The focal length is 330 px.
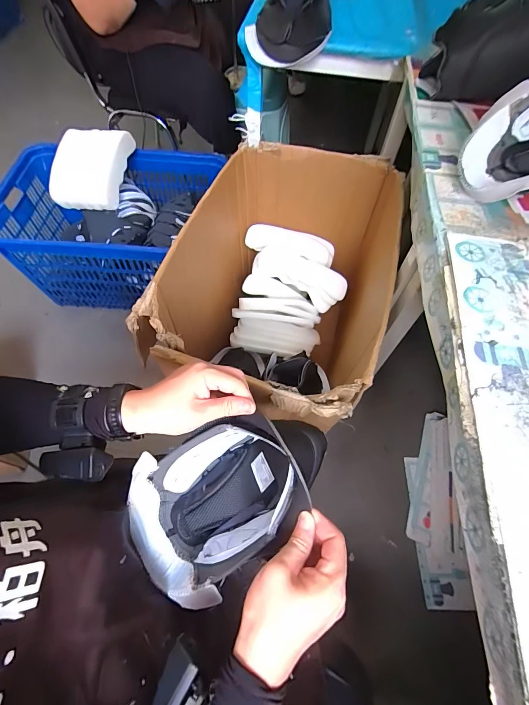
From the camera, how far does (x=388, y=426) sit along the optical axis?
1125 mm

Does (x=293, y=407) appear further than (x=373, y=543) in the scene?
No

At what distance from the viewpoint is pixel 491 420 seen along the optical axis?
333 mm

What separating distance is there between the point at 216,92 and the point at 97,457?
1.290m

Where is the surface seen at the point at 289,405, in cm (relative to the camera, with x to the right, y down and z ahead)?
(3.9, 8.4, 51.9)

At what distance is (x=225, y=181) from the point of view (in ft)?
2.628

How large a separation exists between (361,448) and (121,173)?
50.33 inches

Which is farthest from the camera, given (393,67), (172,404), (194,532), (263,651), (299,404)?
(393,67)

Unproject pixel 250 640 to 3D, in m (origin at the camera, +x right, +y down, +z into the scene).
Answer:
(-0.011, 0.230, 0.262)

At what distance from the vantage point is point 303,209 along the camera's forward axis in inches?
41.21

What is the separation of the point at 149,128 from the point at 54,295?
29.65 inches

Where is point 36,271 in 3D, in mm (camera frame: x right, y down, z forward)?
(-761, -270, 1097)

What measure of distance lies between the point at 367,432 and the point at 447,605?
0.488 m

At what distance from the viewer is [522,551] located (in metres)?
0.273

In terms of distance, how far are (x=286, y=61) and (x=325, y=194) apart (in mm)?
328

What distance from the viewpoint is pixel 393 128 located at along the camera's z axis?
2.987 ft

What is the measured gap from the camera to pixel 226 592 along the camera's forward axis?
1.225 feet

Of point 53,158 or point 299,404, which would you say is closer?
point 299,404

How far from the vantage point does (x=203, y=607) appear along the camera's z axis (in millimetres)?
379

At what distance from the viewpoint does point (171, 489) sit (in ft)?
1.418

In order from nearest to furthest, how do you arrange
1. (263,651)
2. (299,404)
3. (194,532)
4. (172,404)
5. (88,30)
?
(263,651), (172,404), (194,532), (299,404), (88,30)

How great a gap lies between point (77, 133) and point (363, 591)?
1682 millimetres

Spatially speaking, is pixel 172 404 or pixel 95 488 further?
pixel 95 488
